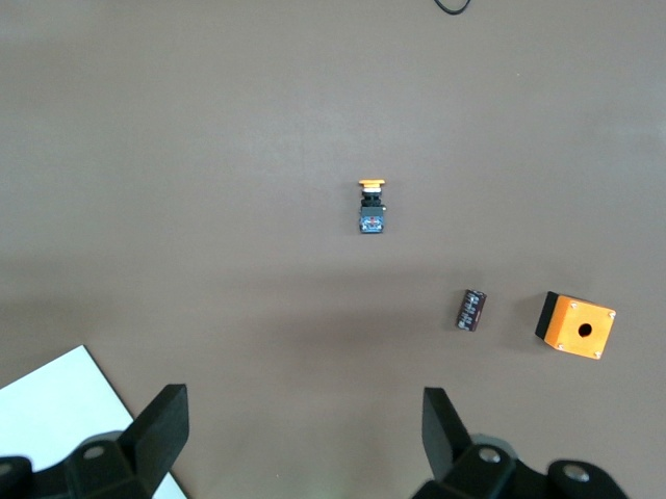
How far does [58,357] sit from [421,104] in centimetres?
72.0

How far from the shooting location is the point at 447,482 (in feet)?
0.308

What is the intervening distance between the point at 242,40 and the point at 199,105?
0.117 m

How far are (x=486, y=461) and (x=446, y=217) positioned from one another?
1.838ft

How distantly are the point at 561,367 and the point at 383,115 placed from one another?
507 millimetres

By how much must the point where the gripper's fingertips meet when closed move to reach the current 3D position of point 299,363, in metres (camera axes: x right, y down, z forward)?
(-0.050, 0.127, 0.505)

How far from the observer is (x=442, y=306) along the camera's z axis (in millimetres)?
654

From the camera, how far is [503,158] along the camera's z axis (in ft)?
2.037

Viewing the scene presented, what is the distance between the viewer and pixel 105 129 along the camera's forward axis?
2.025 feet

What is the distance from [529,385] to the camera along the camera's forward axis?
0.673 metres

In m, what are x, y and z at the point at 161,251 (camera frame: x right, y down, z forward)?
(-0.279, 0.000, 0.643)

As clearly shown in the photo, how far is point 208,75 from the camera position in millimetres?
605

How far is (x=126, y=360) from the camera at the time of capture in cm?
66.9

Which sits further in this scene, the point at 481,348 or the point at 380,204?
the point at 481,348

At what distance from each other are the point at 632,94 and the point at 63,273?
3.071 feet

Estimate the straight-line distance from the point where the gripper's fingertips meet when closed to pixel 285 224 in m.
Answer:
0.489

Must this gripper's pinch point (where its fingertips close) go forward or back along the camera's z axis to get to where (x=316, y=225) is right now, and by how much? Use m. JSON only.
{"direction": "forward", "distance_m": 0.473}

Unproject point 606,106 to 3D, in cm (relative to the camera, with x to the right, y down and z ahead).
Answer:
(41.4, -22.1, 61.0)

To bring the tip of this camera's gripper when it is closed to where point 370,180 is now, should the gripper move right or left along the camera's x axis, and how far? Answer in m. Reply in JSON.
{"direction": "right", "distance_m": 0.063}

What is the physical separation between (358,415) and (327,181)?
0.395m

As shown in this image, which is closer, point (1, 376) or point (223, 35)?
point (223, 35)

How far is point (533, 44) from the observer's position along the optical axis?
1.960ft

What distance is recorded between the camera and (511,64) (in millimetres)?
602

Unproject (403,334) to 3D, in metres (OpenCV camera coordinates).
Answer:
(0.111, 0.136, 0.661)
